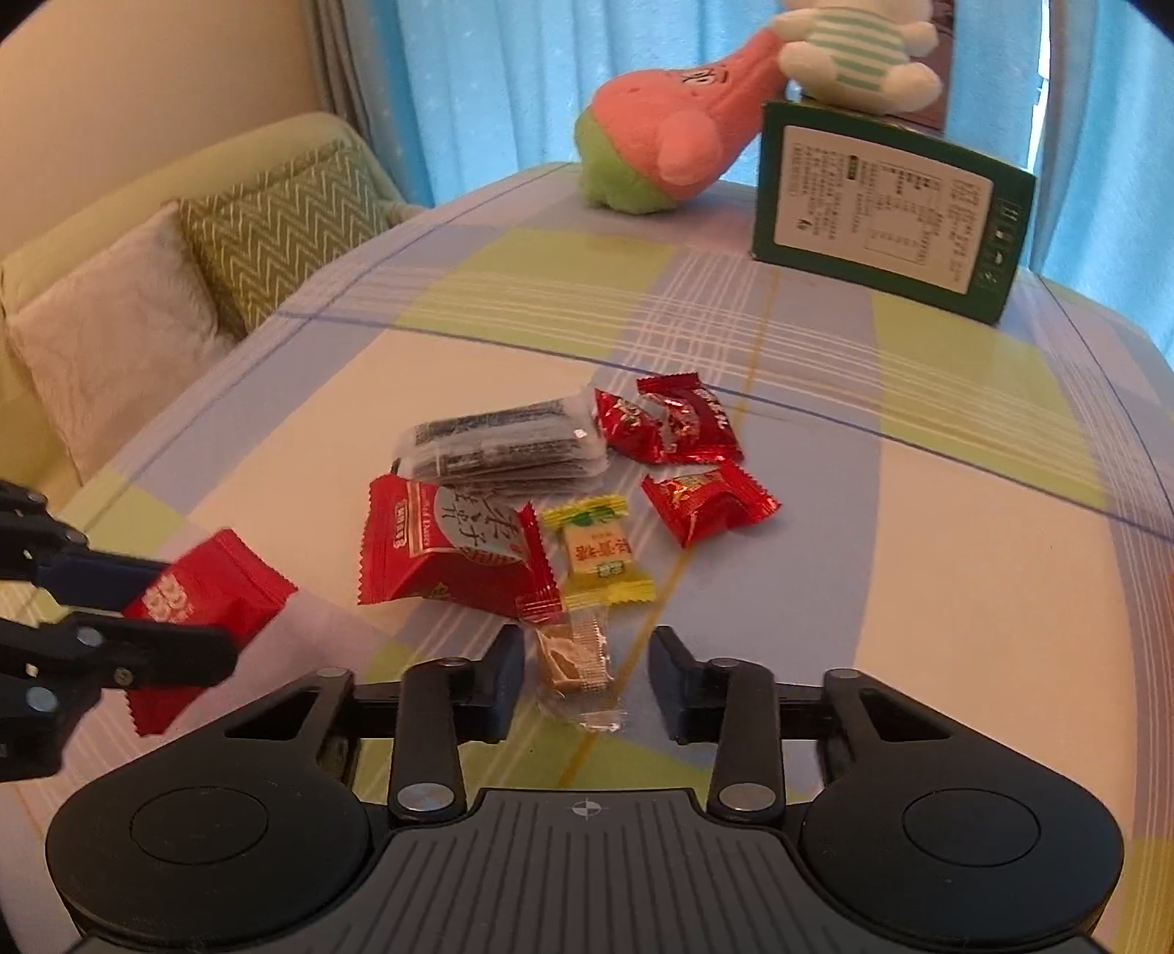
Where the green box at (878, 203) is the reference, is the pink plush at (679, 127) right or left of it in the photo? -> left
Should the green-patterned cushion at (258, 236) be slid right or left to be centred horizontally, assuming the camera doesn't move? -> right
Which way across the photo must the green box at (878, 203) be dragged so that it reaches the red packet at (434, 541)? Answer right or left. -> left
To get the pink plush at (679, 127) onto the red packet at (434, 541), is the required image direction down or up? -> down
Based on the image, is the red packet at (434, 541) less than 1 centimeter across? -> no
